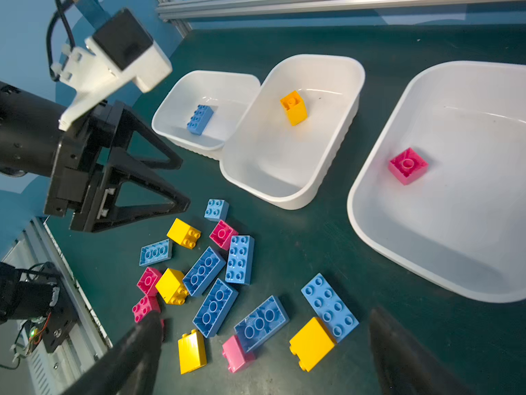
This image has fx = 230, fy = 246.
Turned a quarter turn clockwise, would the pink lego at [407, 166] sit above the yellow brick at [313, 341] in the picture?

no

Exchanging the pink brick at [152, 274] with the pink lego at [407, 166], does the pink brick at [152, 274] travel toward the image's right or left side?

right

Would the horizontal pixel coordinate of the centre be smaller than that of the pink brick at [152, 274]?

no

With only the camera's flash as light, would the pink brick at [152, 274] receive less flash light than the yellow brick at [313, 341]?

yes

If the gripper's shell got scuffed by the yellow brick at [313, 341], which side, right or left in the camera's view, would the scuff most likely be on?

right

